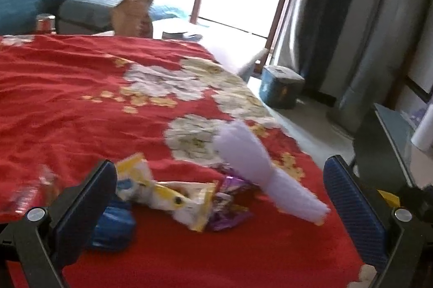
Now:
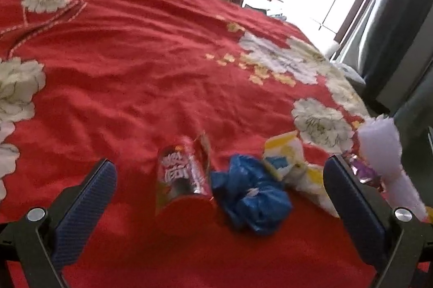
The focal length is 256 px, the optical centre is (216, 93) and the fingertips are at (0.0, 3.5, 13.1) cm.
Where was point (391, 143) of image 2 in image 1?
[246, 146]
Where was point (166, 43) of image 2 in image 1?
[48, 93]
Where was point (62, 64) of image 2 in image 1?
out of view
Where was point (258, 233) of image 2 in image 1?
[106, 250]
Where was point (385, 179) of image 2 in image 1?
[258, 182]
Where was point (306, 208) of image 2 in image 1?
[159, 224]
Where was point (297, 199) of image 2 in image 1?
[147, 216]
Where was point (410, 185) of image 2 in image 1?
[296, 183]
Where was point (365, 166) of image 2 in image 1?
[236, 173]
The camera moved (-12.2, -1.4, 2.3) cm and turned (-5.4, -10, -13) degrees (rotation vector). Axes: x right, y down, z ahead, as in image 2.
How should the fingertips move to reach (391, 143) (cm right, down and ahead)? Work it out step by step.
In image 1: (246, 146)
Lens distortion: too large to triangulate
Estimated depth ≈ 22.0 cm
Right of the camera ≈ 18.4 cm
Down from the camera ≈ 5.3 cm
Offset = (right, down, depth) - fingertips = (18.4, 5.3, 22.0) - (0.0, 3.5, 13.1) = (18.4, 1.8, 8.9) cm
Is that point where the fingertips would close? no
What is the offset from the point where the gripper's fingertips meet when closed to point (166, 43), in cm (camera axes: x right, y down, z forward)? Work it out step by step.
In image 1: (48, 93)
Lens distortion: too large to triangulate
Estimated depth ≈ 35.6 cm
Right of the camera ≈ -7.2 cm
Down from the camera ≈ -7.1 cm
Offset = (right, down, depth) - fingertips = (-7.2, -7.1, 35.6) - (0.0, 3.5, 13.1) = (-7.2, -10.6, 22.5) cm
Is that point where the fingertips would close? no
